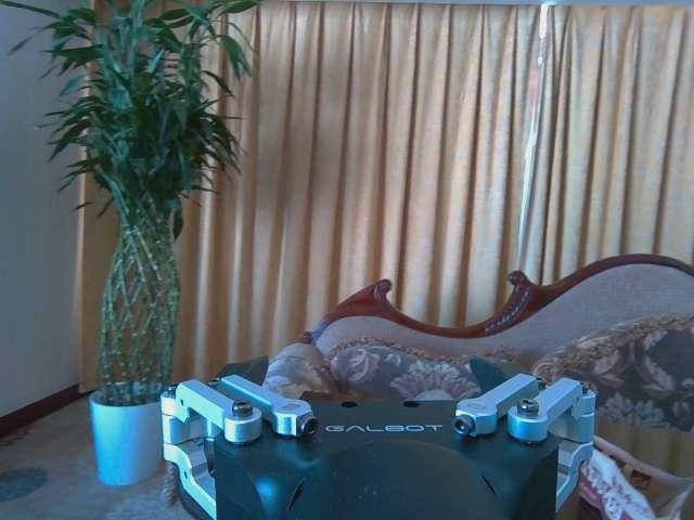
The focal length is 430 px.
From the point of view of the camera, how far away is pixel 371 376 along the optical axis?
1541 mm

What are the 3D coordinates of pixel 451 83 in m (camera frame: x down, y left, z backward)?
(-0.977, -0.554, -2.296)

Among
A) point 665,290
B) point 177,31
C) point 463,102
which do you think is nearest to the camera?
point 665,290

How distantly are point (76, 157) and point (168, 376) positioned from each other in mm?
1473

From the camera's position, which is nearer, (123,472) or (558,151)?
(123,472)

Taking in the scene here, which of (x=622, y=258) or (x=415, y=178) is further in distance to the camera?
(x=415, y=178)

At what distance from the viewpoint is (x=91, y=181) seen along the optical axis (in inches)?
96.08

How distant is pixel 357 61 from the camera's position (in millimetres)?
2336

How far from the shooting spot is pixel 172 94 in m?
1.68

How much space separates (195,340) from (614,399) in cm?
206.8

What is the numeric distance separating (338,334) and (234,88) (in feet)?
5.09

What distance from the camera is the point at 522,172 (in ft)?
7.44

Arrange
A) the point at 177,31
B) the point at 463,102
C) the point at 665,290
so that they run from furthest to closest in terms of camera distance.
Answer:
the point at 463,102 > the point at 177,31 > the point at 665,290

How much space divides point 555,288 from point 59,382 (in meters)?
2.66

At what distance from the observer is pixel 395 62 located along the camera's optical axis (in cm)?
232.0

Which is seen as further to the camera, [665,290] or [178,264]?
[178,264]

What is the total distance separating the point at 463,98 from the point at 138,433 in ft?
7.35

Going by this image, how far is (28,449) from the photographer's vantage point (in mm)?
1971

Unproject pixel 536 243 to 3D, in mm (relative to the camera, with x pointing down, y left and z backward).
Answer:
(-117, -1002, -2279)

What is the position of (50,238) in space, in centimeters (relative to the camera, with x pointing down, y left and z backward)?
(-14.2, 161.6, -229.9)

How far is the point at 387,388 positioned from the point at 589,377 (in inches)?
27.70

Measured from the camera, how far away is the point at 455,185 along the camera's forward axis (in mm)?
2306

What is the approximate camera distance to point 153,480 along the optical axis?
1761 millimetres
